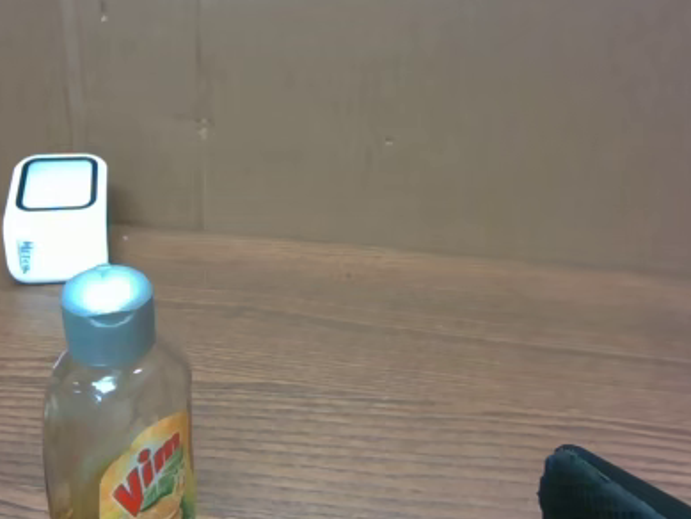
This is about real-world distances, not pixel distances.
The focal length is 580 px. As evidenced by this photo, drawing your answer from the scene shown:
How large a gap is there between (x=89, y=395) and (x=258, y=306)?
313 millimetres

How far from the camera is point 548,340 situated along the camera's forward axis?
499 millimetres

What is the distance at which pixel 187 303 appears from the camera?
1.617 ft

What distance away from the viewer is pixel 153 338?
196 mm

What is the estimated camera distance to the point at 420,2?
0.54 metres

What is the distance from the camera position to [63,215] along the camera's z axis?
1.596 ft

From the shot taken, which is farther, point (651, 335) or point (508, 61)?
point (508, 61)

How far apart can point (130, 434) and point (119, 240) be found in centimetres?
44.4

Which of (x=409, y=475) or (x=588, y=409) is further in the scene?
(x=588, y=409)

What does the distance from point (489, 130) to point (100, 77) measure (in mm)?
398

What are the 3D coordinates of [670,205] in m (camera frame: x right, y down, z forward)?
(0.313, -0.053, 0.608)

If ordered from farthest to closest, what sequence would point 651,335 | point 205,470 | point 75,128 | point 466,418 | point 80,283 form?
1. point 75,128
2. point 651,335
3. point 466,418
4. point 205,470
5. point 80,283

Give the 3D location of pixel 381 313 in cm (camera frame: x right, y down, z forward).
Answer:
(2.8, 4.7, 51.1)

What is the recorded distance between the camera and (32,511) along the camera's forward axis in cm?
28.4

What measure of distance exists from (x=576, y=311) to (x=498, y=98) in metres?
0.21

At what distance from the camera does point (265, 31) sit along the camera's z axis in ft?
1.80

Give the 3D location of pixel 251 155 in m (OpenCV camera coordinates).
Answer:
(-0.101, -0.110, 0.602)

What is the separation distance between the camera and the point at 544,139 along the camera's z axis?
0.58 m

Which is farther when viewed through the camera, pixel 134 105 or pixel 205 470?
pixel 134 105

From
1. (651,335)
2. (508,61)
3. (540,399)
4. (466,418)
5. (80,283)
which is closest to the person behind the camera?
(80,283)

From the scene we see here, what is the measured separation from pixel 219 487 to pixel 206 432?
0.149 ft

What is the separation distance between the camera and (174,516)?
221mm

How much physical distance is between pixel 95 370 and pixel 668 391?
41.6cm
